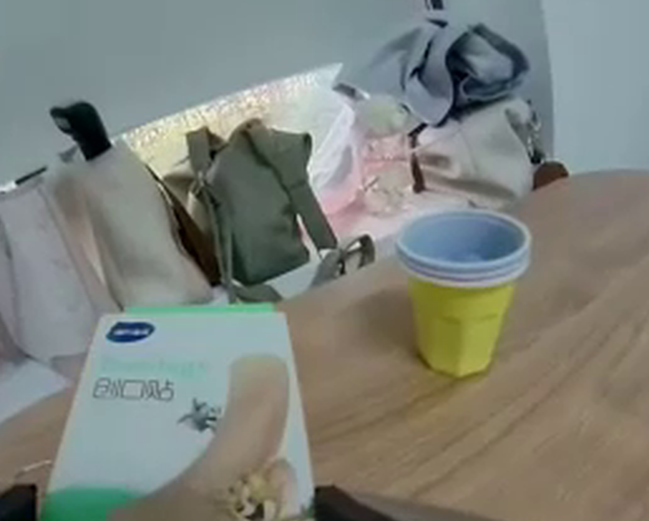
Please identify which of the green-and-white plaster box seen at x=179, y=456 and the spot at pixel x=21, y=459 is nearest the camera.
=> The green-and-white plaster box seen at x=179, y=456
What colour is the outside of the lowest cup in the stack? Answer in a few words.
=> Bright yellow
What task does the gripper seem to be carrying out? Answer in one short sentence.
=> It seems to be moving a box of plasters over a table.
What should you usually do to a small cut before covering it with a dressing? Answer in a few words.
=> Clean and dry it
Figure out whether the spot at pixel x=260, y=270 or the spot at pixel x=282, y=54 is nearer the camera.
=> The spot at pixel x=260, y=270
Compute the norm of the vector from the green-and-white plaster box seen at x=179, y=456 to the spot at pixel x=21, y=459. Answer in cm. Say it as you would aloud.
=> Twenty-five centimetres
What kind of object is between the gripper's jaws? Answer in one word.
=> Box
